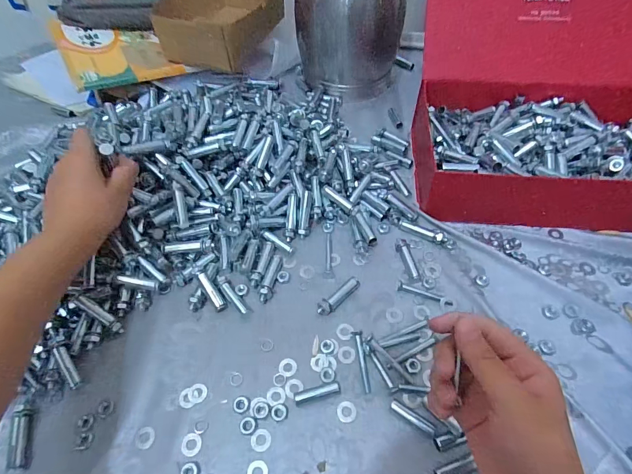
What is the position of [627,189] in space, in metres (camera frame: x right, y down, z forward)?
(0.362, -0.055, 0.428)

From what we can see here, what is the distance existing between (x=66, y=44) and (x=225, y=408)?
22.62 inches

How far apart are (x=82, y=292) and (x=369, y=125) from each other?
1.375 ft

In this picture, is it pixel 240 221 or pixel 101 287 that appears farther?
pixel 240 221

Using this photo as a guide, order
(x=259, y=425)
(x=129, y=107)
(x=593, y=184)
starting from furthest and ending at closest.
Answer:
(x=129, y=107), (x=593, y=184), (x=259, y=425)

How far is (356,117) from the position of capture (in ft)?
1.817

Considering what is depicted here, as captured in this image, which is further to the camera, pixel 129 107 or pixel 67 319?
pixel 129 107

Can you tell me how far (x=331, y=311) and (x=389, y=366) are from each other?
0.246ft

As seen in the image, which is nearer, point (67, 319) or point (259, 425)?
point (259, 425)

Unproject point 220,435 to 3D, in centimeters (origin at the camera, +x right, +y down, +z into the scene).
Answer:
(-7.9, 16.4, 30.4)

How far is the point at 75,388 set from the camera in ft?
1.058

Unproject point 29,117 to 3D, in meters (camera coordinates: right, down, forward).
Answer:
(-0.451, -0.188, 0.578)

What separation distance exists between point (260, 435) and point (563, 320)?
304 millimetres

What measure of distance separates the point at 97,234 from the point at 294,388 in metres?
0.229

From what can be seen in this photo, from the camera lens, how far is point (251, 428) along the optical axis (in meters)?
0.306

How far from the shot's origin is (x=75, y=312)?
357 millimetres

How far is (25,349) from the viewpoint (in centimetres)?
26.0

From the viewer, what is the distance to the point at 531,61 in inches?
19.11

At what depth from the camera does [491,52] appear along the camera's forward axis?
48.9cm

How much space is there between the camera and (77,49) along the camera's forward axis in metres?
0.549

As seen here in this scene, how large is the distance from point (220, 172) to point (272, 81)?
22.5 centimetres

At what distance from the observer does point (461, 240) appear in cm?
41.5

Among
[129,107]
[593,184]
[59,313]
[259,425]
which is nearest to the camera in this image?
[259,425]
